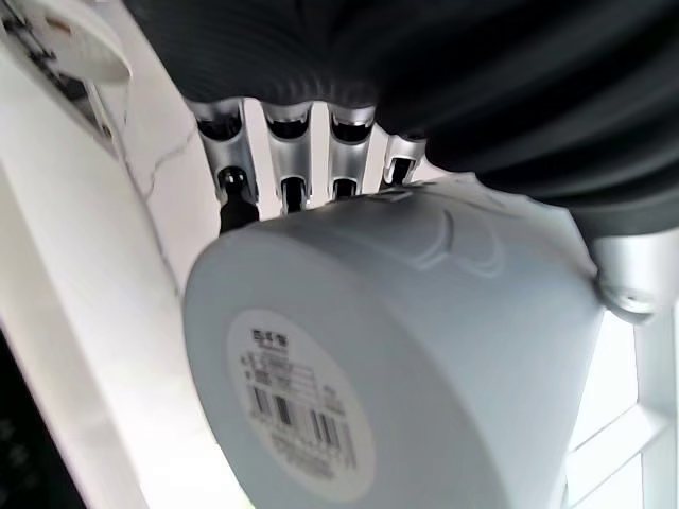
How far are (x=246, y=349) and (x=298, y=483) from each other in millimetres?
36

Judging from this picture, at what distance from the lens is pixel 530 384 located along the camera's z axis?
0.205 ft

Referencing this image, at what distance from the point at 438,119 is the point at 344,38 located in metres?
0.021

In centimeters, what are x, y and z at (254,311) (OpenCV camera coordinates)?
(-2.1, 0.8, 7.4)

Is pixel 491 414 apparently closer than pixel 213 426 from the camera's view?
Yes

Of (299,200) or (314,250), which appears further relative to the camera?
(299,200)

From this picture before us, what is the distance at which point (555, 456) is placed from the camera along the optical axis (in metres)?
0.063

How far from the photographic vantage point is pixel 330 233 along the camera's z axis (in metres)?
0.064

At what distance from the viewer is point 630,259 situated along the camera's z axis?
0.077 metres

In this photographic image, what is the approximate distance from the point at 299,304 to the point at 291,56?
4.7 cm

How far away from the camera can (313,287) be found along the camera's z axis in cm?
6.2

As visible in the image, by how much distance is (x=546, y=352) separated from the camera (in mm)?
69

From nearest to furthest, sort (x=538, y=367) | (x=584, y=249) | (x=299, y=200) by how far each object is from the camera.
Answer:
(x=538, y=367)
(x=584, y=249)
(x=299, y=200)

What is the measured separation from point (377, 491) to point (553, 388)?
0.137ft

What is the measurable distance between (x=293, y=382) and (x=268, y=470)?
34 mm

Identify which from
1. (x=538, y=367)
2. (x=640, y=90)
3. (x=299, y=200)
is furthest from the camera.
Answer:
(x=299, y=200)

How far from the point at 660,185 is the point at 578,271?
40 mm

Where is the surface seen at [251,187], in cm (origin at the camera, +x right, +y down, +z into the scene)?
(-4.2, -3.9, 14.8)

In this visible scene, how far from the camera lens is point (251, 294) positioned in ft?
0.237

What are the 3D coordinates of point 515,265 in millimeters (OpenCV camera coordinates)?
(38, -2, 75)

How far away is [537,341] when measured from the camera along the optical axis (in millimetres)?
68

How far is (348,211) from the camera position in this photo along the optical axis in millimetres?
73

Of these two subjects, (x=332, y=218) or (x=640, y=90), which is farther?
(x=332, y=218)
